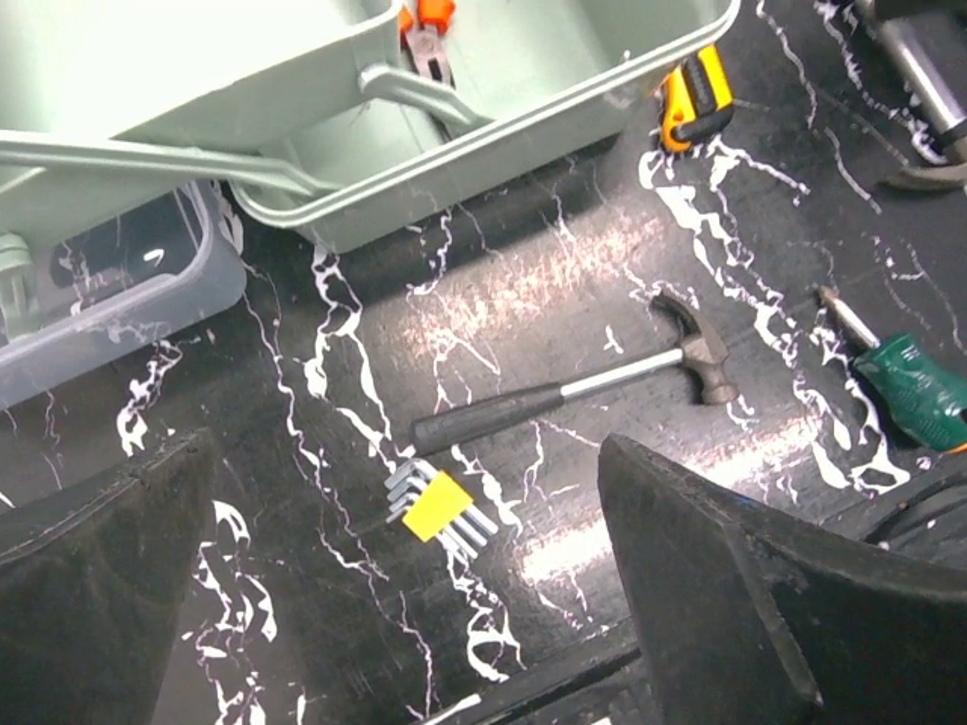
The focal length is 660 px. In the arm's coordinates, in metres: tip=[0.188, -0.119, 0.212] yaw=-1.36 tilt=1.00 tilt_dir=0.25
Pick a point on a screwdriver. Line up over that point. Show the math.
Screwdriver: pixel (936, 404)
Spot straight below the gripper: (428, 446)
Error right in the picture: about 0.244 m
Error up in the picture: about 0.020 m
Picture right, in the arm's axes = (cos(yaw), sin(yaw)) = (cos(-1.36), sin(-1.36)) = (0.209, -0.978)
Picture up, in the arm's axes = (-sin(yaw), cos(yaw)) = (0.978, 0.209)
Move = error right * picture right + error up * picture up = 0.244 * (0.209, -0.978) + 0.020 * (0.978, 0.209) = (0.071, -0.234) m
New position = tip + move = (0.188, -0.119) + (0.071, -0.234) = (0.259, -0.353) m
Distance to move = sqrt(0.071^2 + (-0.234)^2) = 0.245 m
Lined up to begin with (within 0.02 m)? 0.245 >= 0.02, so no
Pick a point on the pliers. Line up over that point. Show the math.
Pliers: pixel (423, 29)
Spot straight below the gripper: (428, 446)
Error right in the picture: about -0.002 m
Error up in the picture: about 0.226 m
Picture right, in the arm's axes = (cos(yaw), sin(yaw)) = (cos(-1.36), sin(-1.36)) = (0.209, -0.978)
Picture up, in the arm's axes = (-sin(yaw), cos(yaw)) = (0.978, 0.209)
Move = error right * picture right + error up * picture up = -0.002 * (0.209, -0.978) + 0.226 * (0.978, 0.209) = (0.221, 0.049) m
New position = tip + move = (0.188, -0.119) + (0.221, 0.049) = (0.409, -0.070) m
Distance to move = sqrt(0.221^2 + 0.049^2) = 0.226 m
Lined up to begin with (within 0.02 m)? 0.226 >= 0.02, so no
